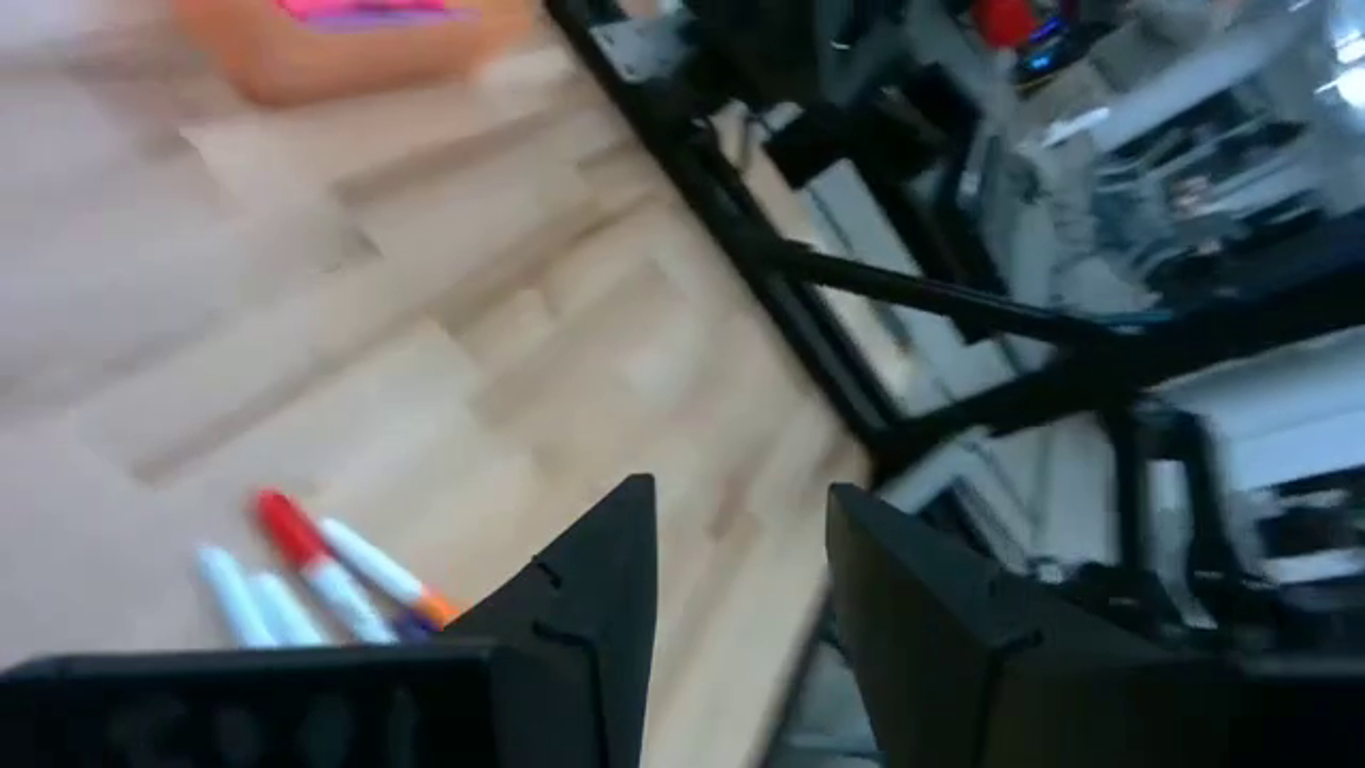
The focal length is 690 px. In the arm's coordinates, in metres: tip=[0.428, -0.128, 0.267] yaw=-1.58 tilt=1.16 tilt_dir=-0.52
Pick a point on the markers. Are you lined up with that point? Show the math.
Markers: pixel (331, 589)
Going straight down, the gripper lands at: (210, 692)
Error right in the image ≈ 0.029 m
Error up in the image ≈ 0.042 m
Image right, in the arm's axes = (cos(yaw), sin(yaw)) = (cos(-1.58), sin(-1.58)) = (-0.009, -1.000)
Image up, in the arm's axes = (-sin(yaw), cos(yaw)) = (1.000, -0.009)
Move = error right × image right + error up × image up = 0.029 × (-0.009, -1.000) + 0.042 × (1.000, -0.009) = (0.042, -0.029) m
Target = tip + move = (0.428, -0.128) + (0.042, -0.029) = (0.470, -0.157) m
Distance to move = √(0.042² + (-0.029)²) = 0.051 m
Lined up (within 0.02 m)? 0.051 ≥ 0.02, so no
